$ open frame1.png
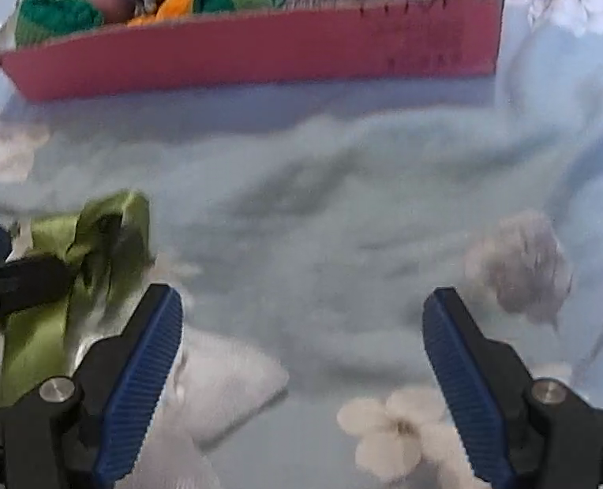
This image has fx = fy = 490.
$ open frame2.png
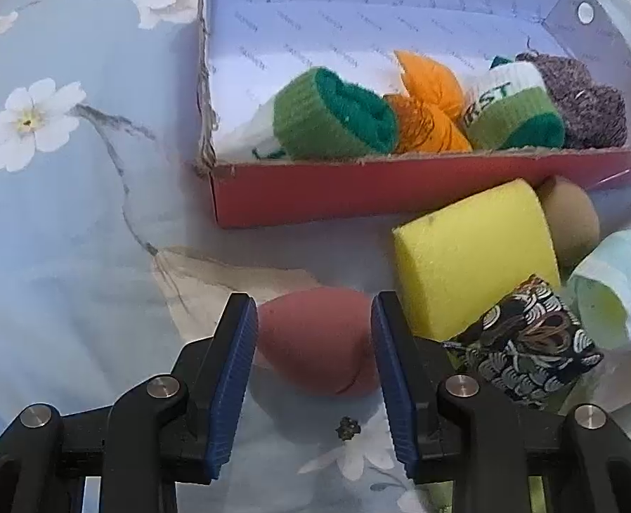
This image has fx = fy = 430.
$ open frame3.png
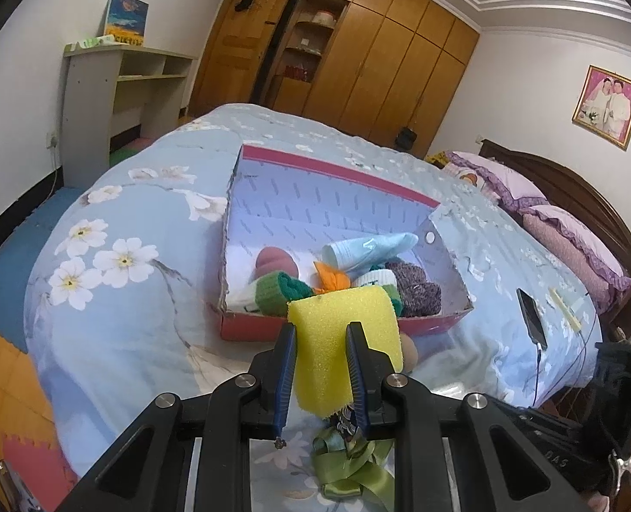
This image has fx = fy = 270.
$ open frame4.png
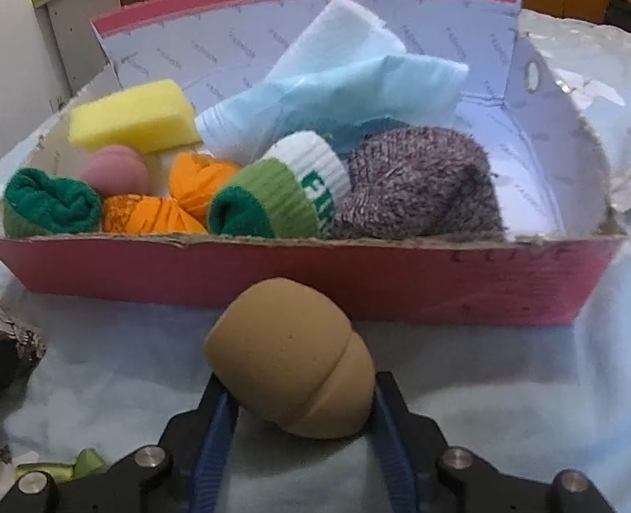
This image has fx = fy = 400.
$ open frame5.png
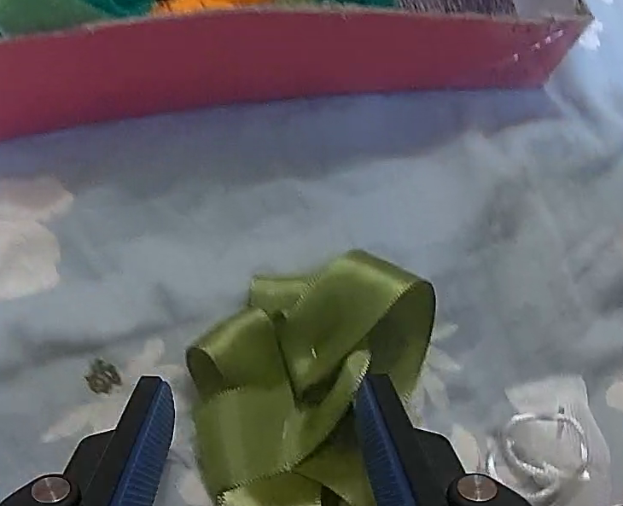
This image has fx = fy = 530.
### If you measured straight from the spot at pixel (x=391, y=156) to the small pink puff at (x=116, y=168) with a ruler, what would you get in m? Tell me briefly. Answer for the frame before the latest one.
About 0.133 m apart.

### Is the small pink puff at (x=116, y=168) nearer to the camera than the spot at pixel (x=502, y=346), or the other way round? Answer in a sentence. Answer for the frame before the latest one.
The spot at pixel (x=502, y=346) is in front.

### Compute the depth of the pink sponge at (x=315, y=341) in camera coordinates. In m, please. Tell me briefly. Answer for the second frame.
Close to 0.135 m.

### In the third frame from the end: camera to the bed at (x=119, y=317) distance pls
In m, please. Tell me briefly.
Estimated at 0.170 m.

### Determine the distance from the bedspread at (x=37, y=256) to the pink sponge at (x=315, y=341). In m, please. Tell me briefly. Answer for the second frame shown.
Approximately 0.120 m.

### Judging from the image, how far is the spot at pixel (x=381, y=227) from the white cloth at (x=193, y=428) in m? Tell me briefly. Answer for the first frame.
approx 0.099 m

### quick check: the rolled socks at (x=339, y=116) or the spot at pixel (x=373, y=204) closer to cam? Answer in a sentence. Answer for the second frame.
That would be the rolled socks at (x=339, y=116).

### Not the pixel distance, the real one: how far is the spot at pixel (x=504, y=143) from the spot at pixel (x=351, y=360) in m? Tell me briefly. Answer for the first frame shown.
About 0.103 m, straight-line.

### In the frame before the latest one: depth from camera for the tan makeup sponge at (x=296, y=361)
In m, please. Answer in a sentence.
Its depth is about 0.101 m.

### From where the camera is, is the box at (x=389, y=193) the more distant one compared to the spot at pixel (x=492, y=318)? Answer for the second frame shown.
yep

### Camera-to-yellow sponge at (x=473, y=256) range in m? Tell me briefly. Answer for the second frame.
0.152 m from the camera.

